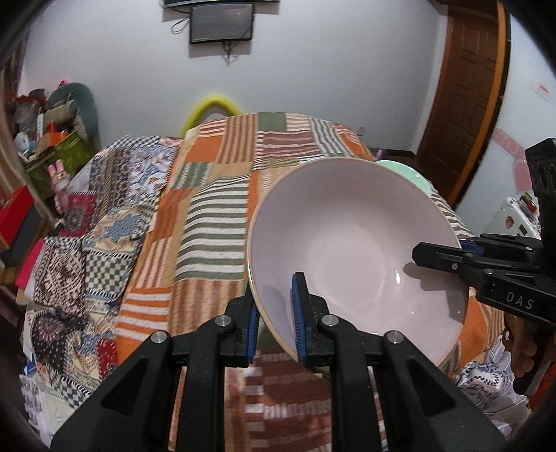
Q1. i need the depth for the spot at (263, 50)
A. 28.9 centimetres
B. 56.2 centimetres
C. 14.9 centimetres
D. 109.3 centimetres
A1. D

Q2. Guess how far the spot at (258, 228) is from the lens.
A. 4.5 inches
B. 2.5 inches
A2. A

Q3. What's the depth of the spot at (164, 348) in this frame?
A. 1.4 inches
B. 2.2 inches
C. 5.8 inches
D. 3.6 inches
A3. B

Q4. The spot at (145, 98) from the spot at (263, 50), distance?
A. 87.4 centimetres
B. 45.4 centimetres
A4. A

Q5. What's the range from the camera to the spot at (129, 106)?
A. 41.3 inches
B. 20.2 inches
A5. A

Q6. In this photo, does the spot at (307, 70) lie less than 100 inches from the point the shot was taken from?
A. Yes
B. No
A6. A

